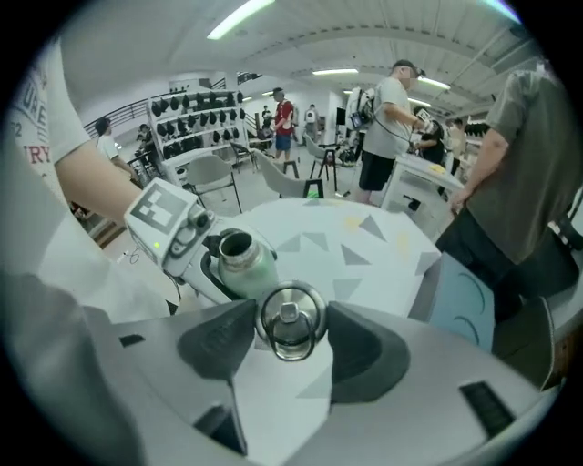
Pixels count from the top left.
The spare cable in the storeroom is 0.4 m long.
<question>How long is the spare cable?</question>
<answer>0.4 m</answer>
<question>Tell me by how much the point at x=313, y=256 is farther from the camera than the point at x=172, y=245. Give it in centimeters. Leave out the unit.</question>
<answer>14.4</answer>
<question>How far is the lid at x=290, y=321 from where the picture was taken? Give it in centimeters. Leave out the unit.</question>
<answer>8.0</answer>
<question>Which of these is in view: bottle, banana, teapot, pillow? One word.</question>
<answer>Bottle</answer>
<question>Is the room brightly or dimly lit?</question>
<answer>Brightly lit</answer>
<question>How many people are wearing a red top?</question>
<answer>Just one</answer>
